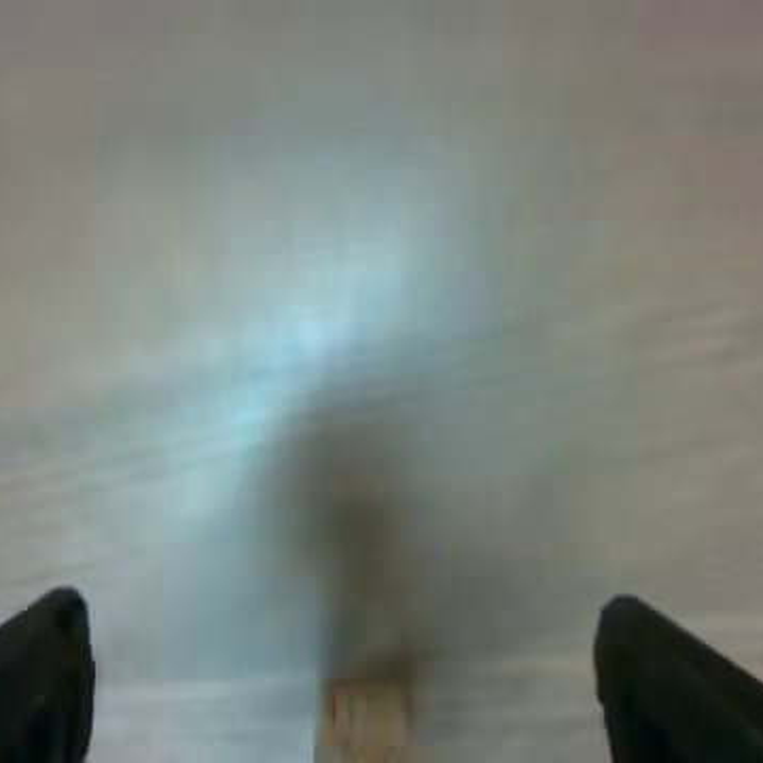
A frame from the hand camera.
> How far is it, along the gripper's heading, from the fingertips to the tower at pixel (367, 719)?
Approximately 92 mm.
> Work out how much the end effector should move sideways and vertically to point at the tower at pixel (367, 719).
Shift 2 mm to the right and 132 mm down.
